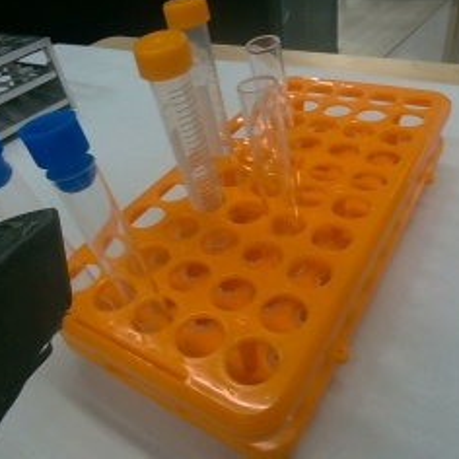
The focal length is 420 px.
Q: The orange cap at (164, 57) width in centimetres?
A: About 2.0 centimetres.
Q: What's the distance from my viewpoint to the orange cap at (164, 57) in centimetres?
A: Estimated at 15.2 centimetres.
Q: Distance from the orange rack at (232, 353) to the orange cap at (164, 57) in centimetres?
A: About 10.9 centimetres.
